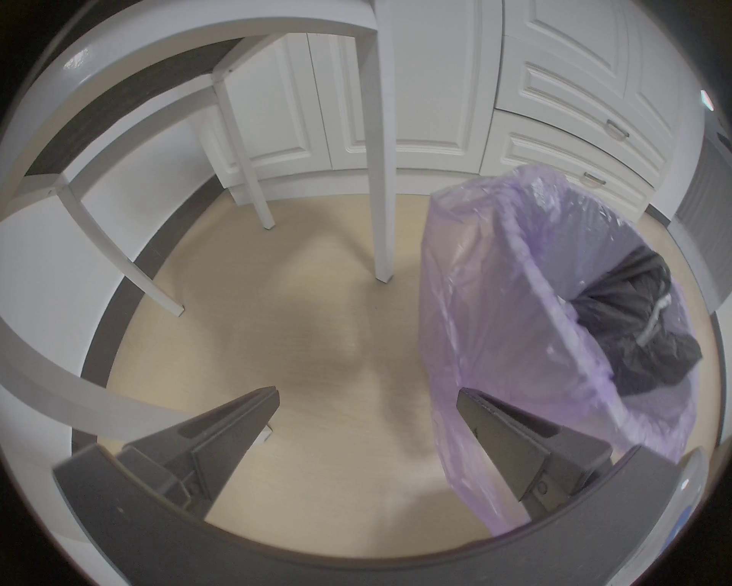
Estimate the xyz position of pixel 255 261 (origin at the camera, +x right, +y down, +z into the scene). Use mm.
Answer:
(-264, -76, 436)

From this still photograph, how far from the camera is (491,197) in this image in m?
0.103

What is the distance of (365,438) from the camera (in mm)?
229

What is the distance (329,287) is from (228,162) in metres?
0.538

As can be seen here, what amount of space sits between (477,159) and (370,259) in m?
0.394

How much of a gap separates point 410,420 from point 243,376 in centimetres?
27.2

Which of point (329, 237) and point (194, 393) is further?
point (329, 237)

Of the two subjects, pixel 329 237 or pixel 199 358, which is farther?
pixel 329 237

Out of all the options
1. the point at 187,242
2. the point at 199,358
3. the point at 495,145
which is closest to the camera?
the point at 199,358

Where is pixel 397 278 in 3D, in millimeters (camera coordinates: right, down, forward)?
(60, -28, 371)

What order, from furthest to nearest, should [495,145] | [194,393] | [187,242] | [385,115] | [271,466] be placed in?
[187,242] > [495,145] > [194,393] > [271,466] > [385,115]

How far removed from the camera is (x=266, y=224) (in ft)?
1.614

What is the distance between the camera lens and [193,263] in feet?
1.529

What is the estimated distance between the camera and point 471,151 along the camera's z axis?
0.393 metres

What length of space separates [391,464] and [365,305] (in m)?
0.249

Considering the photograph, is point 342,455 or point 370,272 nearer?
point 342,455

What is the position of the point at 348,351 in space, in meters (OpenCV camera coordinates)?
(-0.027, 0.090, 0.301)

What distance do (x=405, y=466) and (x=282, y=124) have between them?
0.727 m

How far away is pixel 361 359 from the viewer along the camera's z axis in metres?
0.291

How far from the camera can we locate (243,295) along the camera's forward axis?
1.249 feet

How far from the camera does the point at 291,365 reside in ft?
0.961

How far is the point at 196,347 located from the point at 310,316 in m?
0.258

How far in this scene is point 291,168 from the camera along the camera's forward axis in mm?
492
